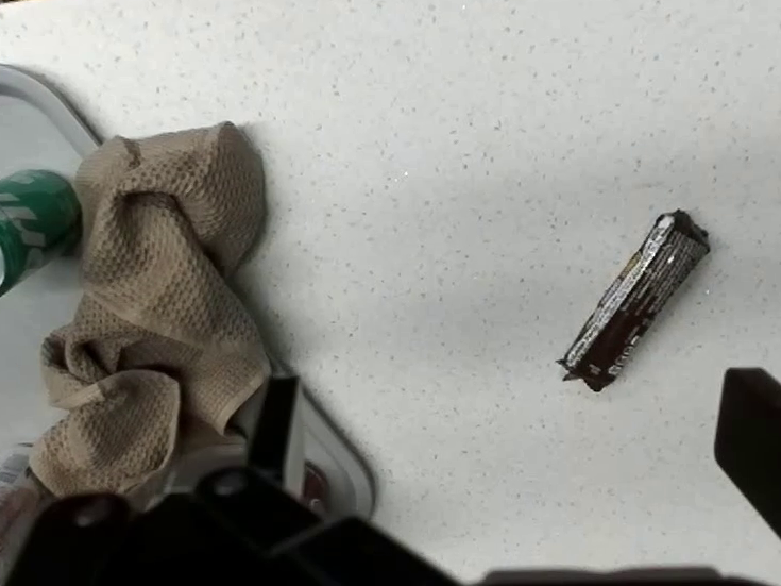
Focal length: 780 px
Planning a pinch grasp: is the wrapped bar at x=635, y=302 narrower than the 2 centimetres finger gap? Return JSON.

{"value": false}

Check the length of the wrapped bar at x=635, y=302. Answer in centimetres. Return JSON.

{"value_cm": 12.2}

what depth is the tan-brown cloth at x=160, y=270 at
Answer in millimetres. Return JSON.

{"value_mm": 452}

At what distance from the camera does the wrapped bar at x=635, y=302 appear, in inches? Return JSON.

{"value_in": 18.9}

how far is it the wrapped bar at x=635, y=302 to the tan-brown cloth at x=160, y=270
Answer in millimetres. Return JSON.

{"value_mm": 289}

